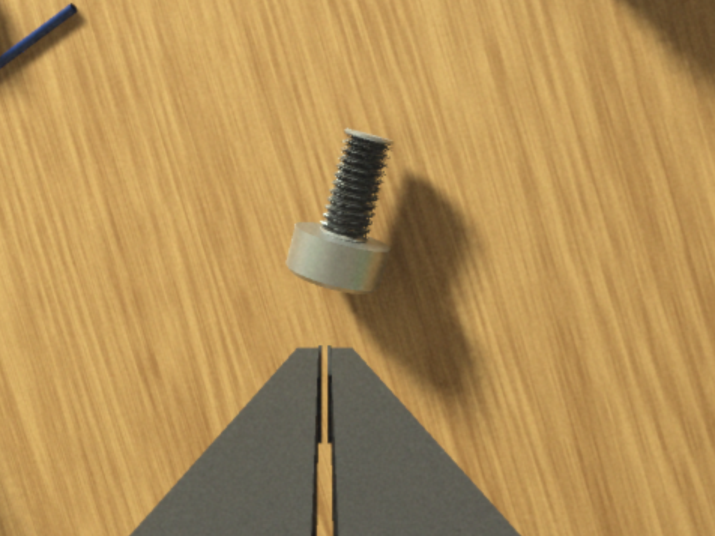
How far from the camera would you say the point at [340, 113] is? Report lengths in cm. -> 30.5 cm
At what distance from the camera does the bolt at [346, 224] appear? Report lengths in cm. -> 28.2 cm
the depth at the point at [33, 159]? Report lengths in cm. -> 35.6 cm
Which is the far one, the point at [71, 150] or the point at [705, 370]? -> the point at [71, 150]
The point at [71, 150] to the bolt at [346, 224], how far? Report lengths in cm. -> 15.0 cm
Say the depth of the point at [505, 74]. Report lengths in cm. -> 28.2 cm
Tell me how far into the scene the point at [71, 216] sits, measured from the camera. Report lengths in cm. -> 35.3 cm
